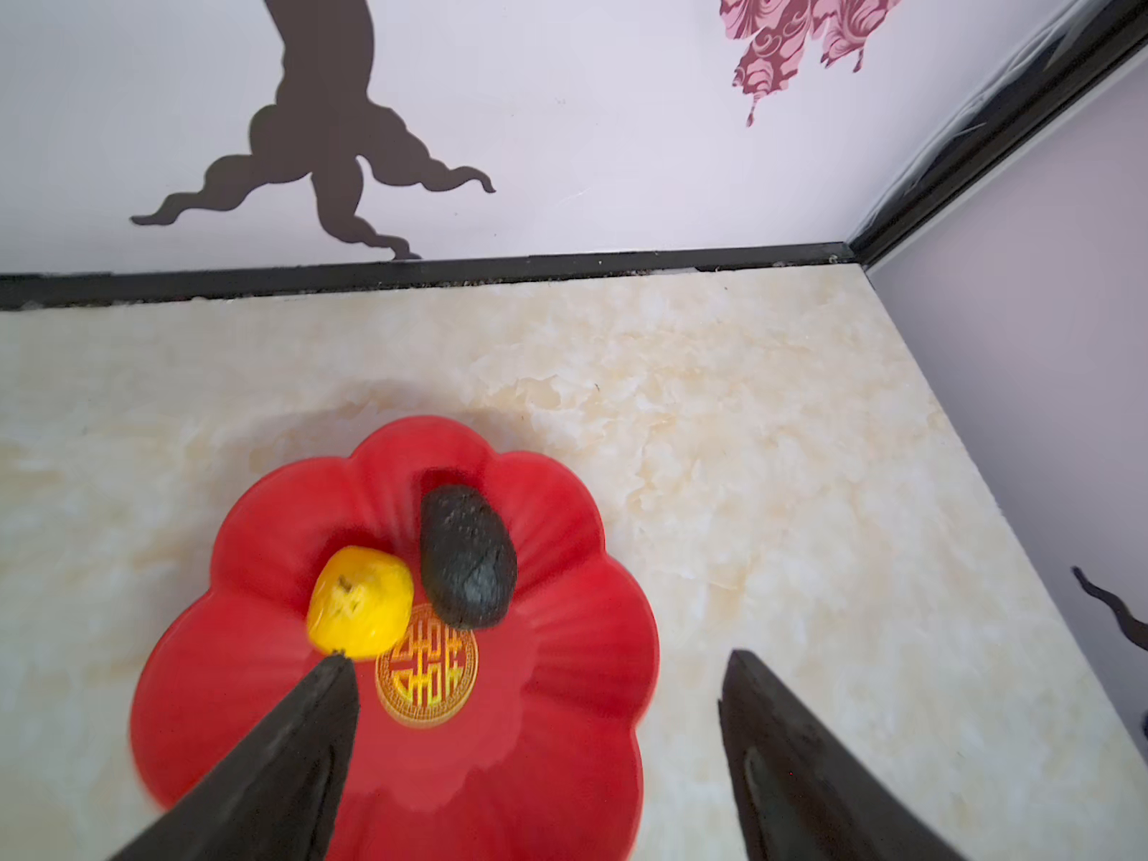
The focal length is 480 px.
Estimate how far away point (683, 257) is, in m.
0.51
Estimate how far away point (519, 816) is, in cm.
25.9
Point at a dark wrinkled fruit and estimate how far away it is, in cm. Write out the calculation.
Pixel: (469, 569)
Endpoints: (421, 557), (516, 557)
Apparent size = 516 - 421 = 95 px
True size ≈ 5.3 cm
Depth = focal length · true size / apparent size = 480 · 5.3 / 95 = 26.8 cm
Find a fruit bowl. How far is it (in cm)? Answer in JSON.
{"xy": [493, 766], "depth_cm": 27.7}
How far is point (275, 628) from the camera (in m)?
0.26
